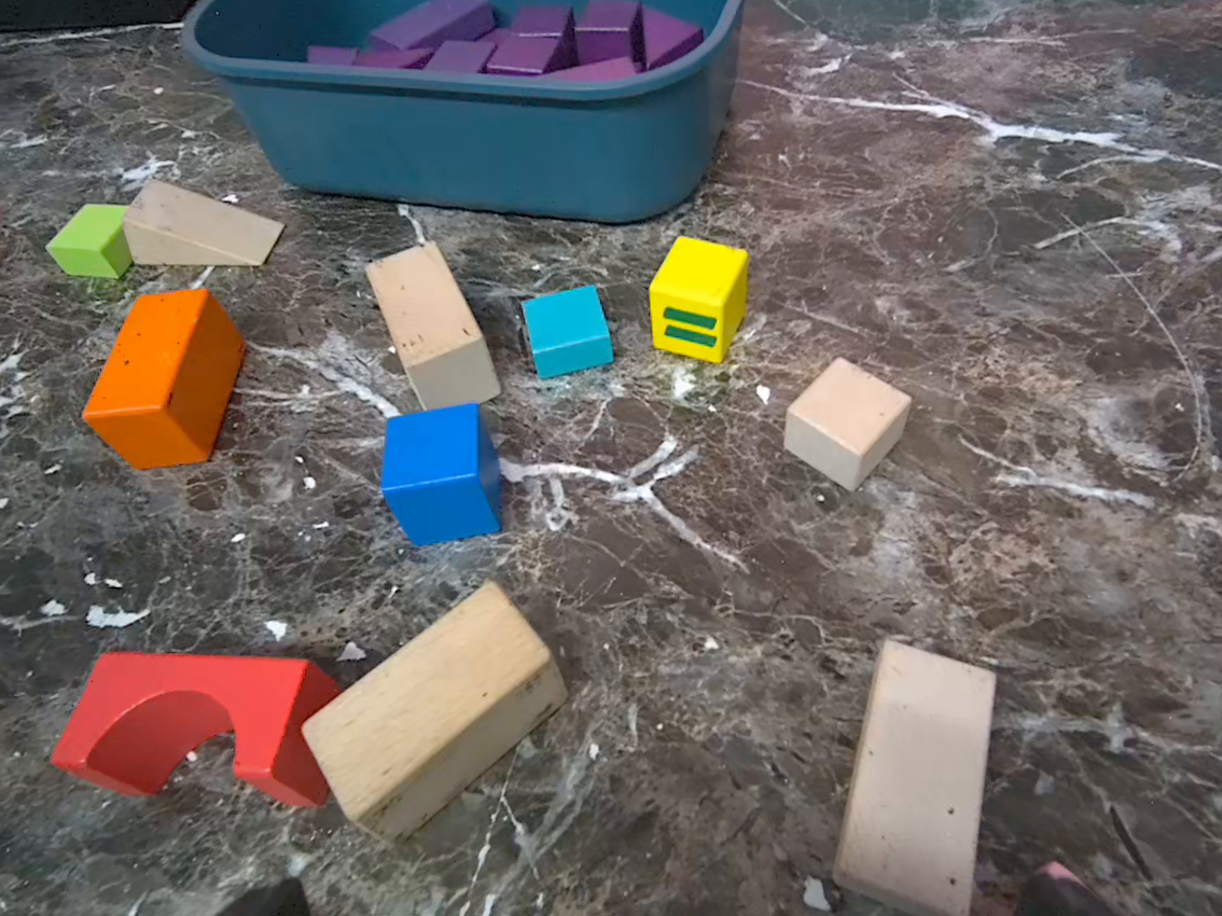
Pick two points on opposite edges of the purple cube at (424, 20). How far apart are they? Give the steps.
Physical span ≈ 6.2 cm
Opposite edges: (374, 30), (491, 9)
Span in pixels = √((491 - 374)² + (30 - 9)²) = 119 px
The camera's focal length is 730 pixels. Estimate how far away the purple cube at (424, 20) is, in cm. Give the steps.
Distance = focal length · physical span / span in pixels = 730 · 6.2 / 119 = 38.0 cm
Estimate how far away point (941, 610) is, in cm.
21.9
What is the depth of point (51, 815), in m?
0.206
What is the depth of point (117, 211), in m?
0.337
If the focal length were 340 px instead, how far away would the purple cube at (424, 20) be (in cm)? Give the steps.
Distance = focal length · physical span / span in pixels = 340 · 6.2 / 119 = 17.7 cm
